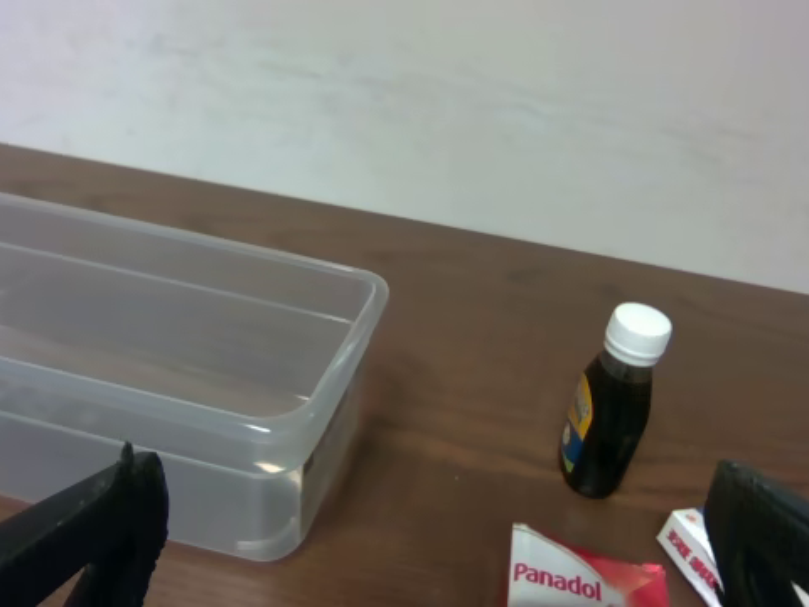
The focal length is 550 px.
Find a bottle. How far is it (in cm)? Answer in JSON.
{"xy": [610, 407], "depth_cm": 28.7}
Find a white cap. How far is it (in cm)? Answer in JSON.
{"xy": [639, 327], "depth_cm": 27.0}
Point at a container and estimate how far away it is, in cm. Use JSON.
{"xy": [105, 329], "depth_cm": 35.1}
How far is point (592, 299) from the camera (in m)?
0.525
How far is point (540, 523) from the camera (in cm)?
30.1
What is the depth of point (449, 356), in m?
0.421
